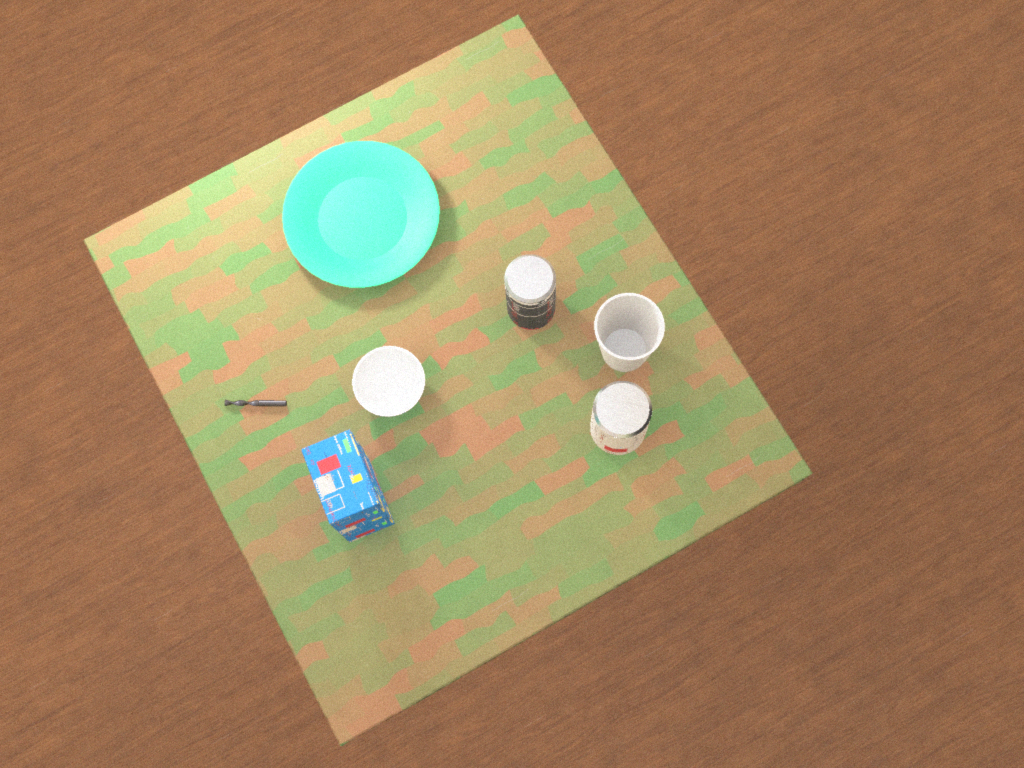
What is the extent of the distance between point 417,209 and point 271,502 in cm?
44.9

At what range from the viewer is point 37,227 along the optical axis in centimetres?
277.6

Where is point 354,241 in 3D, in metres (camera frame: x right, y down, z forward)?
(-0.218, -0.198, 1.769)

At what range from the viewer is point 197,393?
5.652 feet

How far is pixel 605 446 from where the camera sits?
1655mm

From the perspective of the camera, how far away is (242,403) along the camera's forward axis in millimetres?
1711

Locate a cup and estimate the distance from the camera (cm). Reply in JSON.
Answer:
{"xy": [628, 330], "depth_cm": 172.5}

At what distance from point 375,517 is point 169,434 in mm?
1198

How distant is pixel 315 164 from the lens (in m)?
1.784

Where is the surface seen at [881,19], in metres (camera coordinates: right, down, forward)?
(0.826, -0.815, 2.852)

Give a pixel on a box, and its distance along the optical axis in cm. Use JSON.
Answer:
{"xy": [347, 486], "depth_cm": 152.0}

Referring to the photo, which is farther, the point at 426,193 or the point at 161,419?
the point at 161,419

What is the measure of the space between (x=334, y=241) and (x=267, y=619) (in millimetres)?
1051

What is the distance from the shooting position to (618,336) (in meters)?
1.724

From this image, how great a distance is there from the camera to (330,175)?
5.871 ft

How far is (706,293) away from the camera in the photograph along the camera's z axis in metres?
2.697

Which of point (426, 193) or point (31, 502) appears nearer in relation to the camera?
point (426, 193)

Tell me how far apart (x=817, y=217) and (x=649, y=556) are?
131.9cm

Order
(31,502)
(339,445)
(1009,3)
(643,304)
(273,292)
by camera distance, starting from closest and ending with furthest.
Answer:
(339,445)
(643,304)
(273,292)
(31,502)
(1009,3)
